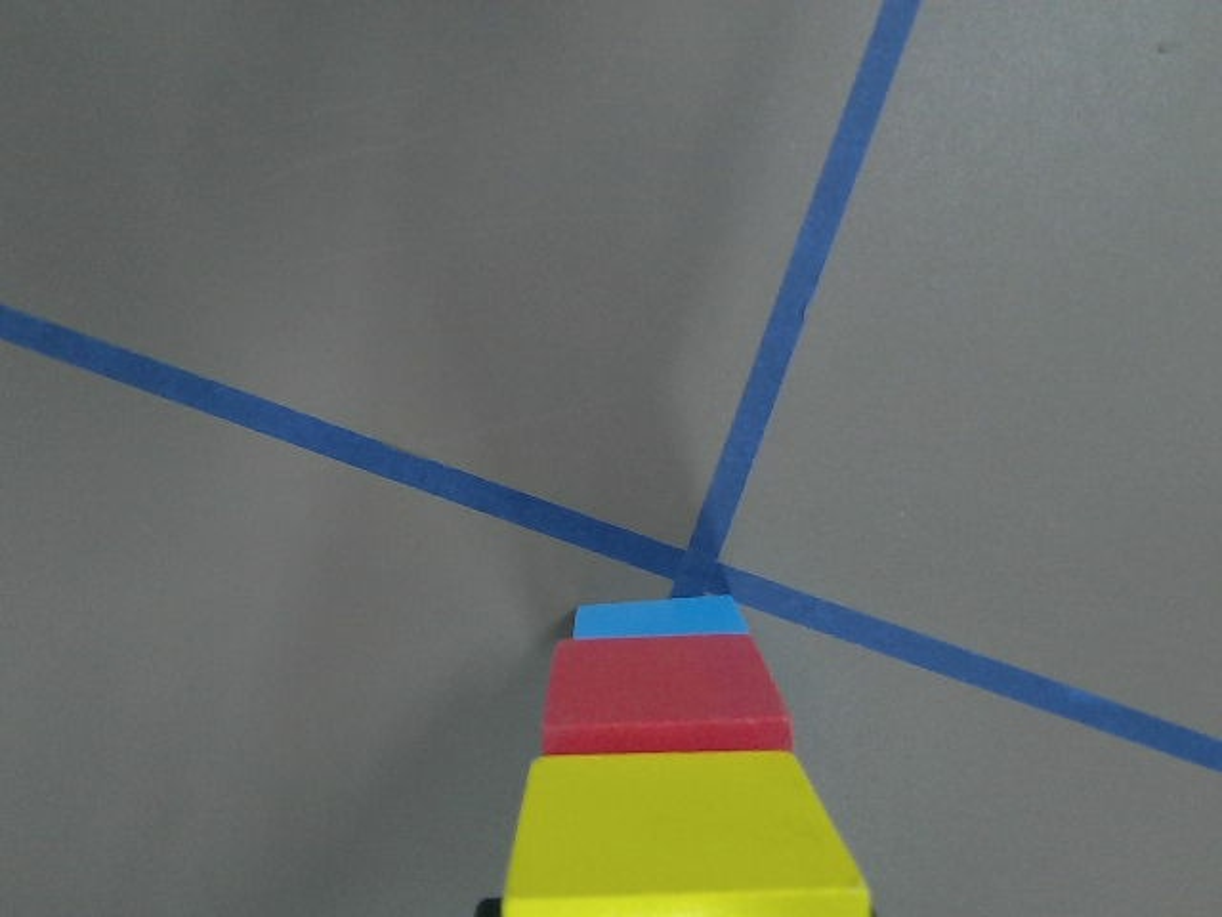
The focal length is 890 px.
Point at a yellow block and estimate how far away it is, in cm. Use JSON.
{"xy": [694, 831], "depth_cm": 14.3}
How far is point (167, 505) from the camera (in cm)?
26.8
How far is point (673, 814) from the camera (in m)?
0.15
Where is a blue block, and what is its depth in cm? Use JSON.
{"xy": [711, 612], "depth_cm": 24.7}
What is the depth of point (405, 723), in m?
0.28
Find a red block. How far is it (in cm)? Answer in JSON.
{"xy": [638, 692], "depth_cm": 18.8}
